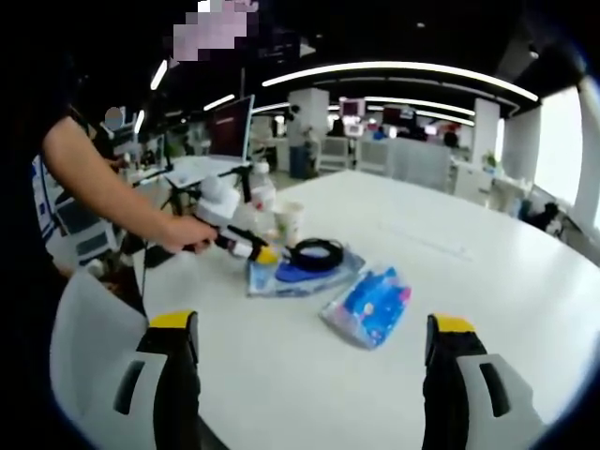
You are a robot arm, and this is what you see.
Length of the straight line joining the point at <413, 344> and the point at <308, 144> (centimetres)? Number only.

366.2

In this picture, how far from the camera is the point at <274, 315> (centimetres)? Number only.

28.6

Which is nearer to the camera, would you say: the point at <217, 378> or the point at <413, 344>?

point at <217, 378>

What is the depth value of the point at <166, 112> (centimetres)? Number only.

370.6

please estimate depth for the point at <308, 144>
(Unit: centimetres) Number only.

345.7

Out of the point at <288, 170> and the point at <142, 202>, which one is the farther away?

point at <288, 170>

